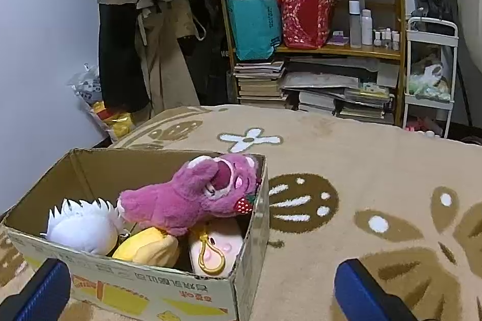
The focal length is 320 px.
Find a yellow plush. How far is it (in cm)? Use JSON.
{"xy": [154, 247], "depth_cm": 24.5}
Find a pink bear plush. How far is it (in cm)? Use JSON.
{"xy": [208, 187], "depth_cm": 24.8}
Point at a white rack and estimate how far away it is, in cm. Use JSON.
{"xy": [415, 35], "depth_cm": 80.2}
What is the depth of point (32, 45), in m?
1.067
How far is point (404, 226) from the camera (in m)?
0.319
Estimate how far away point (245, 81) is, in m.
1.219
